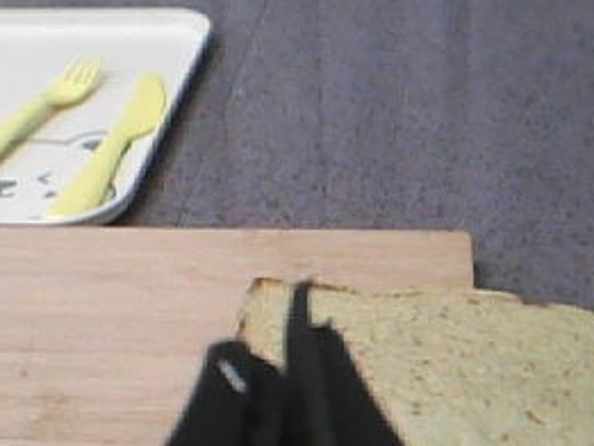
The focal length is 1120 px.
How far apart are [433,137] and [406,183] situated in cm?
5.0

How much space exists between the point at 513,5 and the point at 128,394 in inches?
17.31

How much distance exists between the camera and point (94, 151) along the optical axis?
561 mm

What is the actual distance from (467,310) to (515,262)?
0.297 feet

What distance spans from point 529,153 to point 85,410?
0.27 metres

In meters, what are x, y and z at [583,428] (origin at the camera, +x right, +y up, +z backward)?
(0.084, -0.060, -0.341)

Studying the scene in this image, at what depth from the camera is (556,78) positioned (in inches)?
24.61

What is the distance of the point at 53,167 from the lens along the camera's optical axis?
0.55 m

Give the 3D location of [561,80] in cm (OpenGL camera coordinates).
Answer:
(14.7, 7.9, -62.5)

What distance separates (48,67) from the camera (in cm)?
66.2

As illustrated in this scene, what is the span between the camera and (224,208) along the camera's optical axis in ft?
1.70

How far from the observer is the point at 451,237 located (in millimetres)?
459

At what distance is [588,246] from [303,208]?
12.6cm

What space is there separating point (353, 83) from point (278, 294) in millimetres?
260

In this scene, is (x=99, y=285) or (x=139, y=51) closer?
(x=99, y=285)

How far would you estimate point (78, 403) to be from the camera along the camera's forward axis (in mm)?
386

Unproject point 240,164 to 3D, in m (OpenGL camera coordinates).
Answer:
(-0.028, 0.029, -0.556)

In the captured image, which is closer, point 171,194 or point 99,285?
point 99,285

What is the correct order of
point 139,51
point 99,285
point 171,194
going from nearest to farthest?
1. point 99,285
2. point 171,194
3. point 139,51

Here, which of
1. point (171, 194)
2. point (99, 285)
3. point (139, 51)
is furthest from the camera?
point (139, 51)

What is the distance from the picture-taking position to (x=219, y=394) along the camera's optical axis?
100 millimetres

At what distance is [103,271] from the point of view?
451 millimetres
